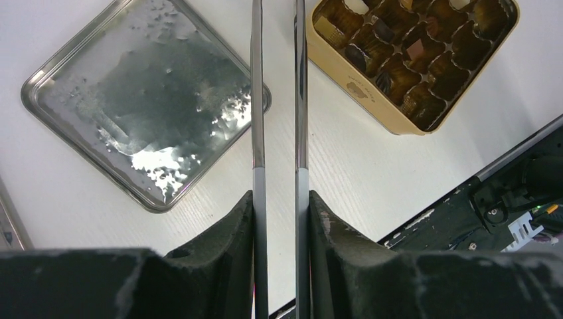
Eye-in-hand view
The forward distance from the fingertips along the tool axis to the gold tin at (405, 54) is 205 mm.
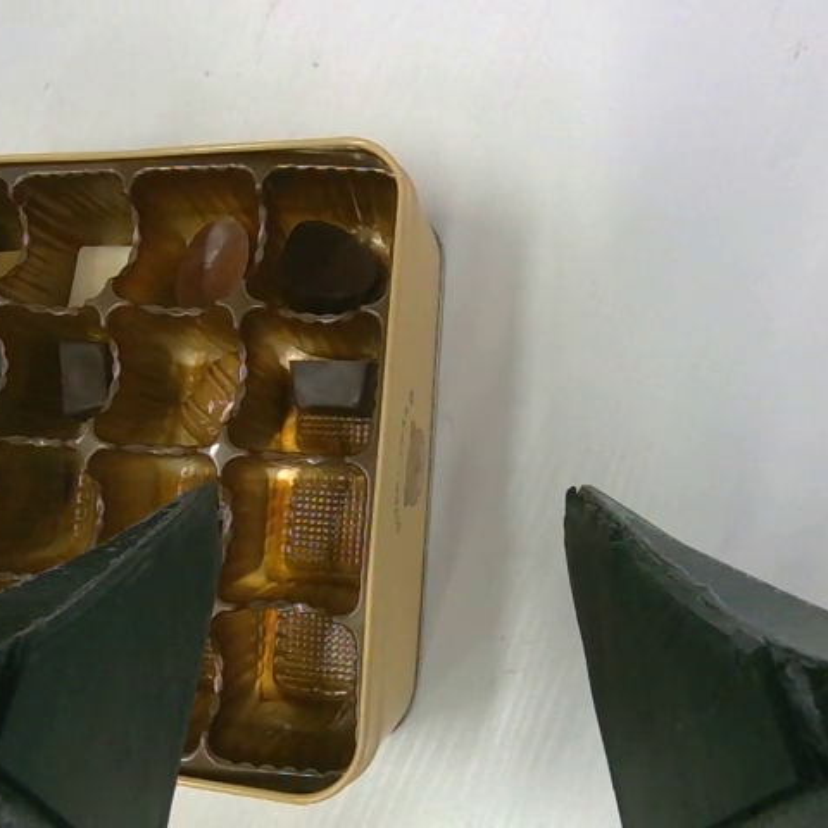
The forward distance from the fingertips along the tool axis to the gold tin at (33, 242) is 114 mm.
